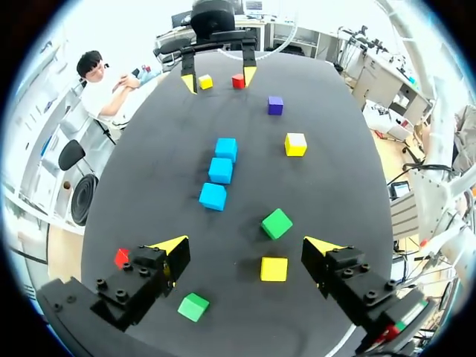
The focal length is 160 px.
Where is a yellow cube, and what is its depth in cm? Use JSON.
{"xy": [273, 268], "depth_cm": 17.2}
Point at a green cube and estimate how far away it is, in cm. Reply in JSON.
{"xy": [277, 223], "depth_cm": 19.6}
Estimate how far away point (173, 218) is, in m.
0.233
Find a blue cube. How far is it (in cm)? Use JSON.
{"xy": [227, 146], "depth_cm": 25.0}
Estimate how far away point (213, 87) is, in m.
0.380
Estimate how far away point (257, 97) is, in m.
0.348
